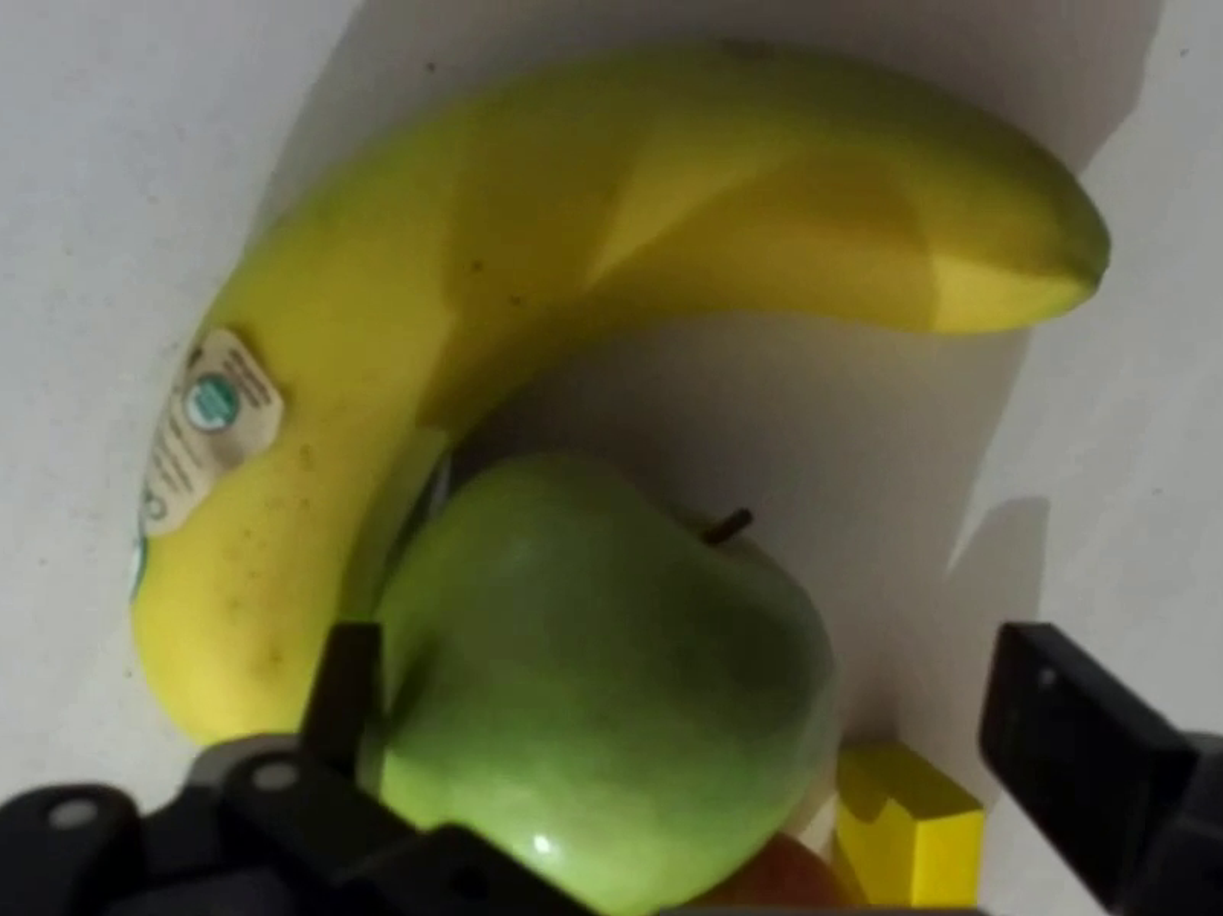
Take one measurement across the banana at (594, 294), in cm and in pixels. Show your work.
Actual size ≈ 14.2 cm
Edge pixels: (141, 541), (954, 100)
Size in the image = √((954 - 141)² + (541 - 100)²) = 925 px
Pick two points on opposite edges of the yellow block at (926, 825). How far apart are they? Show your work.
Actual size ≈ 2.9 cm
Edge pixels: (837, 821), (982, 828)
Size in the image = √((982 - 837)² + (828 - 821)²) = 145 px
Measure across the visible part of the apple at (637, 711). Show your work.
Actual size ≈ 7.1 cm
Edge pixels: (386, 581), (802, 797)
Size in the image = √((802 - 386)² + (797 - 581)²) = 469 px
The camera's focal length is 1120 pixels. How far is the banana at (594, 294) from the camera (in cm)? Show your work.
Distance = focal length · actual size / size in the image = 1120 · 14.2 / 925 = 17.2 cm
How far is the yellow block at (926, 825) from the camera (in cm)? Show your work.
Distance = focal length · actual size / size in the image = 1120 · 2.9 / 145 = 22.4 cm
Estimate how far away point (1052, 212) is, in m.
0.182
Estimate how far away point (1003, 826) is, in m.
0.254
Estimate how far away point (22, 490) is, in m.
0.182
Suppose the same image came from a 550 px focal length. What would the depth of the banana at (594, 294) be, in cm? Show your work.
Distance = focal length · actual size / size in the image = 550 · 14.2 / 925 = 8.4 cm
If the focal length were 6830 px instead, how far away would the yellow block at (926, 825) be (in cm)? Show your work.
Distance = focal length · actual size / size in the image = 6830 · 2.9 / 145 = 136.6 cm
